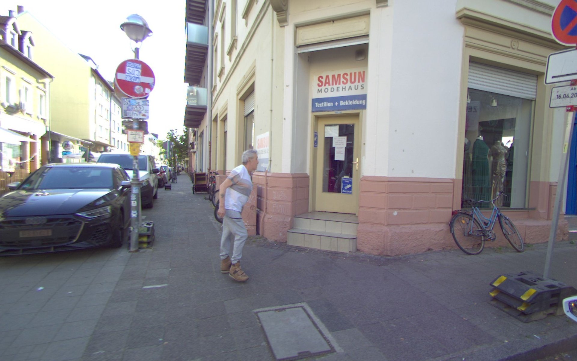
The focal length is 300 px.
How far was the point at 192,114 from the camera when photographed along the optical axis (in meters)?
19.8

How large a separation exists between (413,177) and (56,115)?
42.2 m

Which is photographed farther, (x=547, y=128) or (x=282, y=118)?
(x=547, y=128)

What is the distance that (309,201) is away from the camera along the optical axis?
6529mm

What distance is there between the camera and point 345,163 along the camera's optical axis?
1133cm

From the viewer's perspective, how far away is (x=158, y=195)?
1269 centimetres

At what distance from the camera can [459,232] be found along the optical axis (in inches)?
212

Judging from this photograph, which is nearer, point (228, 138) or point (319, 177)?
point (319, 177)

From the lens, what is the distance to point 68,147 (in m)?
27.1

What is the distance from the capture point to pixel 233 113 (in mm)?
9648

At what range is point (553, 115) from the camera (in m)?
6.37

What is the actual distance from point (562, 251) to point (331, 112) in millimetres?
4879

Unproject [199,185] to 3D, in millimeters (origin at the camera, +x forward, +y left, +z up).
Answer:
(15674, 4851, -159)

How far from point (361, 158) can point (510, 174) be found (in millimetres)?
4299

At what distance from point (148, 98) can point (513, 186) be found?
7810 millimetres

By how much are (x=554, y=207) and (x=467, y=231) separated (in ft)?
9.59

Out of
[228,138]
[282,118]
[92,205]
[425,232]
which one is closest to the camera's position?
[92,205]

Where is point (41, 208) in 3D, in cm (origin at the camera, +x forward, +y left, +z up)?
(414, 349, -34)

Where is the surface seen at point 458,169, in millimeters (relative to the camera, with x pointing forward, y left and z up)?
(6185, -3498, 270)

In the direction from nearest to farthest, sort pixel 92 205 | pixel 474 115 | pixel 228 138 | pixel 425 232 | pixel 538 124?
pixel 92 205 → pixel 425 232 → pixel 538 124 → pixel 474 115 → pixel 228 138

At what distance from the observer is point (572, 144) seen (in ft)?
23.4

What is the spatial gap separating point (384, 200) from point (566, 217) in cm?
572

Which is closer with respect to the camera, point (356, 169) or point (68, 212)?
point (68, 212)
